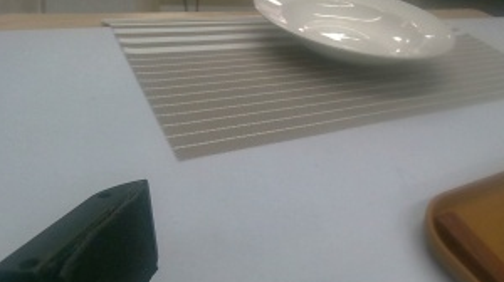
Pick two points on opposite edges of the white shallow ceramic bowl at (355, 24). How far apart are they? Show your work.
Physical span ≈ 20.3 cm
Opposite edges: (254, 2), (452, 44)
Span in the image = √((452 - 254)² + (44 - 2)²) = 202 px
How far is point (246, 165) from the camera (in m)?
0.227
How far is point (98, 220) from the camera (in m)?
0.068
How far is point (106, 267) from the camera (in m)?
0.068
